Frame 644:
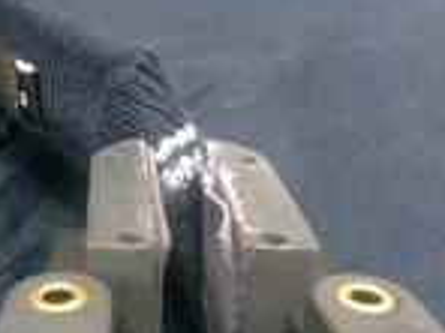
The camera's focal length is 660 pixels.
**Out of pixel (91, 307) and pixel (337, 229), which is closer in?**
pixel (91, 307)

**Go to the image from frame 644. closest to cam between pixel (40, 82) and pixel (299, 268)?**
pixel (299, 268)

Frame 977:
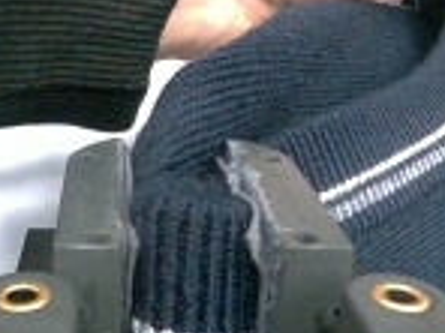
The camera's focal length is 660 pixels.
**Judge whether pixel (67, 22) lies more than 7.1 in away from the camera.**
no

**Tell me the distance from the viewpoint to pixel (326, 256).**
3.2 in

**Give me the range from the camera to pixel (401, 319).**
2.8 in

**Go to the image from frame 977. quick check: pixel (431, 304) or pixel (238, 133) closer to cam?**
pixel (431, 304)

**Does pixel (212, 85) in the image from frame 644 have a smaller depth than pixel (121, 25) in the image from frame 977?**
no

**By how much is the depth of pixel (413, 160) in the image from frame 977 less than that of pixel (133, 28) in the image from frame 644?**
4.0 in

